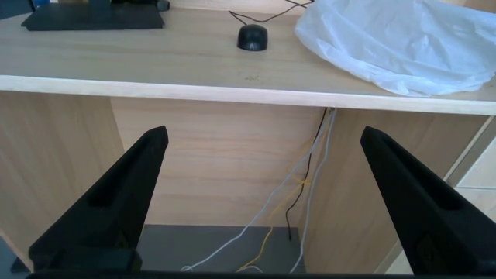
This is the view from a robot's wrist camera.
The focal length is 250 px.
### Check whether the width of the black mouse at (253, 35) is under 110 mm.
yes

